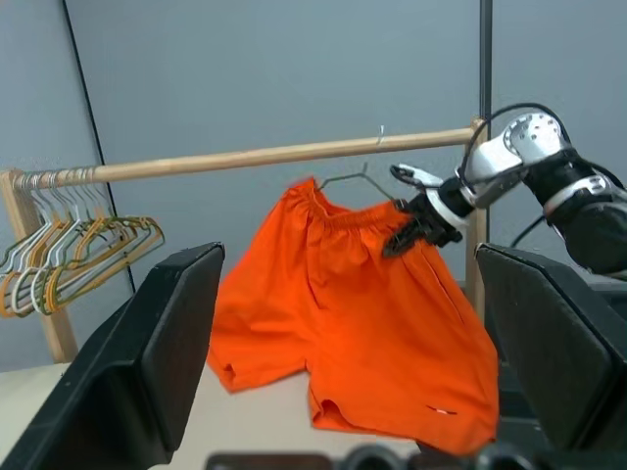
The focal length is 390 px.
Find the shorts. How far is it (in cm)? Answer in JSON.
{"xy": [362, 313], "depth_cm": 59.2}
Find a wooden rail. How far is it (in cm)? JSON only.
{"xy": [246, 158], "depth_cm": 67.6}
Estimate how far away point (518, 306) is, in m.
0.086
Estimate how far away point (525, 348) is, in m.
0.082
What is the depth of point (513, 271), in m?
0.088
